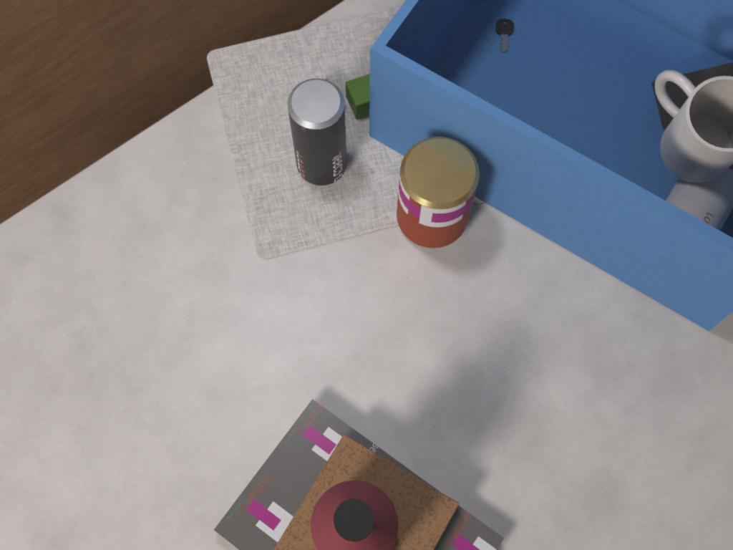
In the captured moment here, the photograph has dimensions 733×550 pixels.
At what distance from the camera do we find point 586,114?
1.036 meters

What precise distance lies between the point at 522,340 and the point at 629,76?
0.323 meters

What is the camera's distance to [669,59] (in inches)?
41.69

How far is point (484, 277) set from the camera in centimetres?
98.1

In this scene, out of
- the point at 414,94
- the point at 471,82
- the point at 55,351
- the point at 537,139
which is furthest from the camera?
the point at 471,82

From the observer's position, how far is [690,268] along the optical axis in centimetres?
87.4

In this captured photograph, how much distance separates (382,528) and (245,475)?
0.220 metres

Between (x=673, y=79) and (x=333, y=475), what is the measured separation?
476mm

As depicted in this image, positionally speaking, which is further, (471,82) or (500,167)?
(471,82)

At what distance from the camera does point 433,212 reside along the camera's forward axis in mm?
897

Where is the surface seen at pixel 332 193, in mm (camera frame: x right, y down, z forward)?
(-35, -86, 1009)

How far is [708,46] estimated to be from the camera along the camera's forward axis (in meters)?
1.060

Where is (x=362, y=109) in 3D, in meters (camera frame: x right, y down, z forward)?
(-0.004, -0.174, 1.020)

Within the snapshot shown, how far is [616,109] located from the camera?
103.8 centimetres

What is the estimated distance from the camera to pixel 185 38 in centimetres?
159.2

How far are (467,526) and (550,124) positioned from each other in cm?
43.0

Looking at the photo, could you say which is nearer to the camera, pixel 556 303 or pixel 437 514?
pixel 437 514
